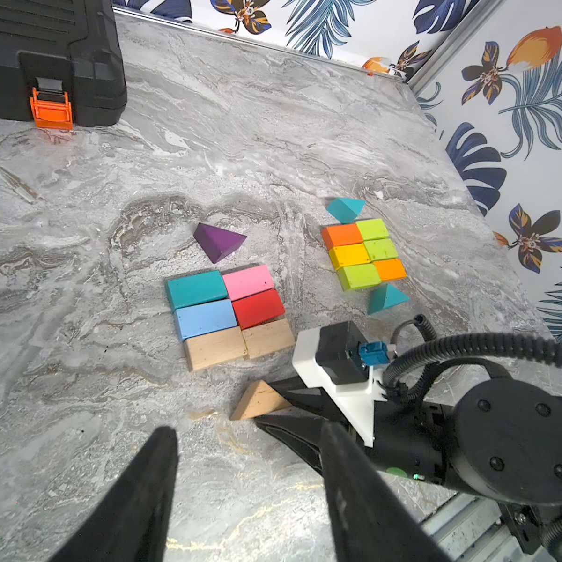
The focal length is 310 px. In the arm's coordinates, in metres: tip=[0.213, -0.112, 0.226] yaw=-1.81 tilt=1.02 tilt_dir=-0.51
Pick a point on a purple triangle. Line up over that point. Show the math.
Purple triangle: at (217, 240)
Going straight down, the gripper lands at: (151, 447)
Gap right in the image ≈ 0.044 m
Gap up in the image ≈ 0.199 m
Image right, in the arm's axes = (cos(yaw), sin(yaw)) = (cos(-1.81), sin(-1.81)) = (-0.237, -0.972)
Image up, in the arm's axes = (-sin(yaw), cos(yaw)) = (0.972, -0.237)
Move = gap right × image right + gap up × image up = 0.044 × (-0.237, -0.972) + 0.199 × (0.972, -0.237) = (0.183, -0.090) m
Target = tip + move = (0.213, -0.112) + (0.183, -0.090) = (0.396, -0.202) m
Length of the move = √(0.183² + (-0.090)²) = 0.204 m
Lined up before the move (within 0.02 m)? 0.204 ≥ 0.02, so no
